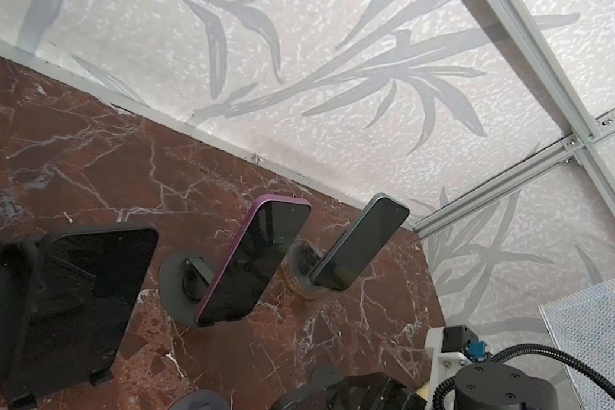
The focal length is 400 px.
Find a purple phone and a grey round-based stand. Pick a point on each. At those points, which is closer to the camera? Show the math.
Purple phone: at (277, 216), depth ≈ 36.4 cm
Grey round-based stand: at (185, 271), depth ≈ 44.6 cm
Comparison: 36.4 < 44.6
Closer to the camera: purple phone
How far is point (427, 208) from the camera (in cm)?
92.8
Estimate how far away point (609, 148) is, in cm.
74.2
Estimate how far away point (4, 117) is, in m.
0.383
